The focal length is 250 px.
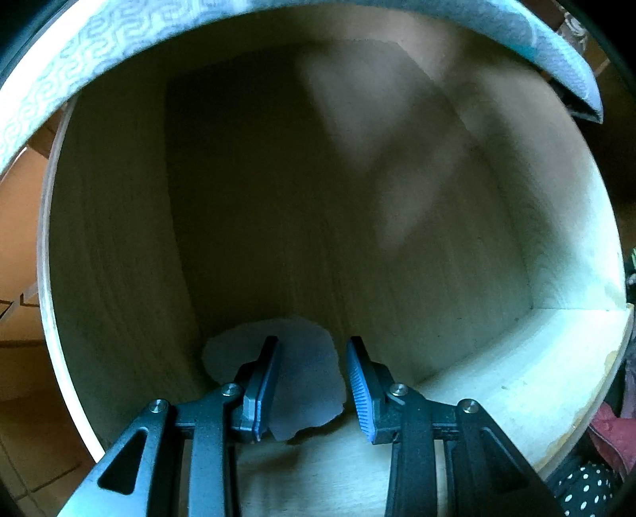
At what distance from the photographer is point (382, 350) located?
0.150 meters

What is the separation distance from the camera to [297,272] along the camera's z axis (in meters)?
0.144

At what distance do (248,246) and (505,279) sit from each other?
8.02 inches

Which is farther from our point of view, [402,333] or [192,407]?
[402,333]

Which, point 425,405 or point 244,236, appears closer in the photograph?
point 425,405

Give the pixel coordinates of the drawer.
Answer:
[557, 350]

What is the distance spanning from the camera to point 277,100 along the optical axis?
0.147 m

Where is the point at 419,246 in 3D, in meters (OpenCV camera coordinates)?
(0.071, -0.020, 0.152)

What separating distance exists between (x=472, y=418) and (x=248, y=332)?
12.2 cm

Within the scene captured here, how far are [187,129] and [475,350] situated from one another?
0.914ft

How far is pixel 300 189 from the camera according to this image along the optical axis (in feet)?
0.477

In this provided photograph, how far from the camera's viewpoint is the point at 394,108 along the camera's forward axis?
0.510 feet

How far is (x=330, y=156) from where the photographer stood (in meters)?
0.148

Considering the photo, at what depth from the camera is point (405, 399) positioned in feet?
0.241

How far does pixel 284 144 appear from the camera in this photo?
5.73 inches

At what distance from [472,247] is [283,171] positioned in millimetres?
147

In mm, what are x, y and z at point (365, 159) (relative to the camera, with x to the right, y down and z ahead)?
(35, -79, 150)
